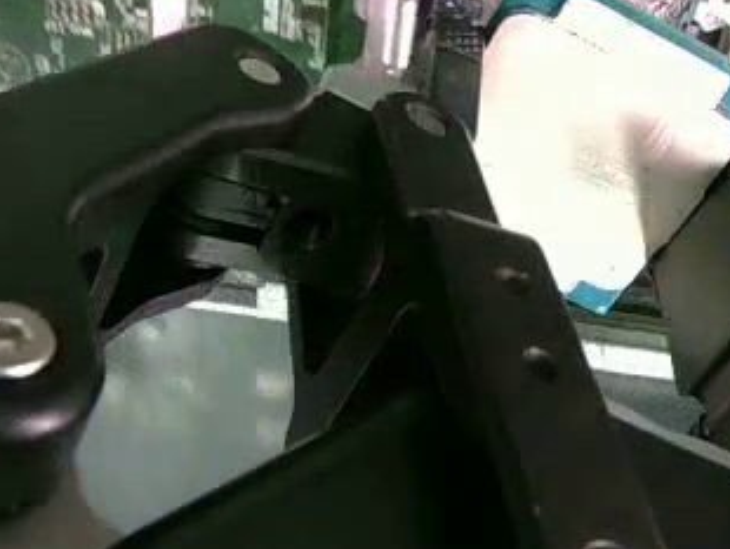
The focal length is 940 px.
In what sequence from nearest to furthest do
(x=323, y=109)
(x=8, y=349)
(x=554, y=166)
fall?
(x=8, y=349), (x=323, y=109), (x=554, y=166)

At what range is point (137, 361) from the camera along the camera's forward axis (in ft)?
0.85

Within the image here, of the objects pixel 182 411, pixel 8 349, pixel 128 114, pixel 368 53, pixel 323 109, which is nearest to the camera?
pixel 8 349

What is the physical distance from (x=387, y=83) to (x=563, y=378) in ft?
0.20

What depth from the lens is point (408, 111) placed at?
4.33 inches

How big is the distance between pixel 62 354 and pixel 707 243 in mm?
105

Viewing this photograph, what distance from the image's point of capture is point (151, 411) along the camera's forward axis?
0.808 feet

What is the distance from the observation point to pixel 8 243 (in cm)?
7.3

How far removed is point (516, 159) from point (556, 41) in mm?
21

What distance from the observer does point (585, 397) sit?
76 mm

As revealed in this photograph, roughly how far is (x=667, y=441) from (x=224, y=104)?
5.5 cm

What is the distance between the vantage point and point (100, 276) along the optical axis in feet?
0.30

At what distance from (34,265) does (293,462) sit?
0.02 m

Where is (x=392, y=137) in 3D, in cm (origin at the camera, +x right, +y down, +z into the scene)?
(0.3, -1.5, 10.4)

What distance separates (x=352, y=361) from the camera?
97 mm

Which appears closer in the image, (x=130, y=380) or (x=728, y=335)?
(x=728, y=335)

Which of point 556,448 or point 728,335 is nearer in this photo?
point 556,448

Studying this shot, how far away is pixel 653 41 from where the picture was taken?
0.434 ft

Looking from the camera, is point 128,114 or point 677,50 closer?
point 128,114

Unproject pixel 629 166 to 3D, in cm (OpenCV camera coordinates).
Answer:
(4.2, -1.7, 14.4)

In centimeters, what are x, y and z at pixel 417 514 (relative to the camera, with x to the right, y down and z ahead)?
(0.4, 1.8, 7.0)

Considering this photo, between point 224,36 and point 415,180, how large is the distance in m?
0.03

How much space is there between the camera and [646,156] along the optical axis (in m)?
0.14
